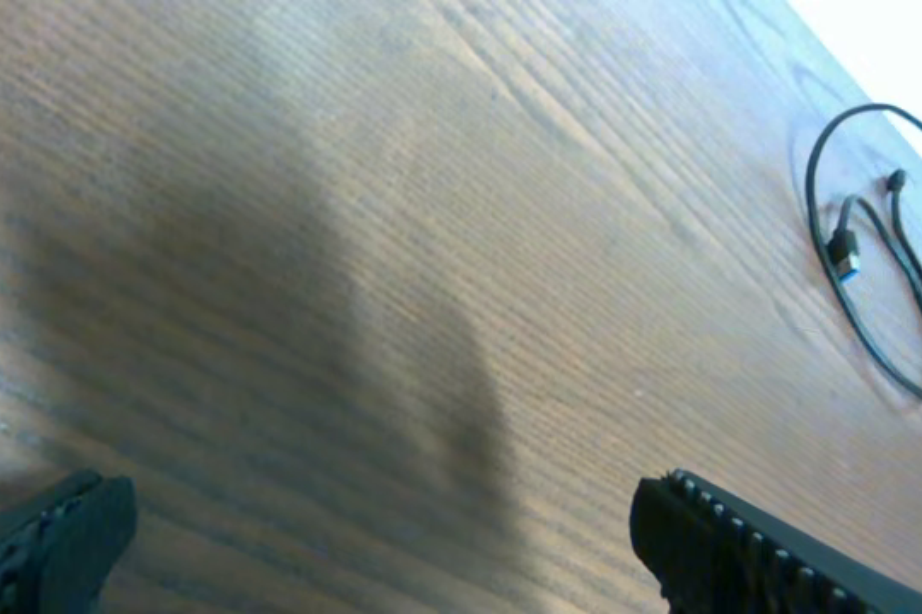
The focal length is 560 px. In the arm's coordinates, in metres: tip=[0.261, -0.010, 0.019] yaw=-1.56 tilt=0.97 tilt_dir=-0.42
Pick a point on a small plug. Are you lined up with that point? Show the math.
Small plug: pixel (844, 253)
Where the gripper would land if lowered straight down: (307, 509)
Error right in the picture ≈ 0.313 m
Error up in the picture ≈ 0.146 m
Picture right, in the arm's axes = (cos(yaw), sin(yaw)) = (cos(-1.56), sin(-1.56)) = (0.011, -1.000)
Picture up, in the arm's axes = (-sin(yaw), cos(yaw)) = (1.000, 0.011)
Move = error right × picture right + error up × picture up = 0.313 × (0.011, -1.000) + 0.146 × (1.000, 0.011) = (0.149, -0.311) m
New position = tip + move = (0.261, -0.010) + (0.149, -0.311) = (0.410, -0.321) m
Length of the move = √(0.149² + (-0.311)²) = 0.345 m
Lined up (within 0.02 m)? 0.345 ≥ 0.02, so no
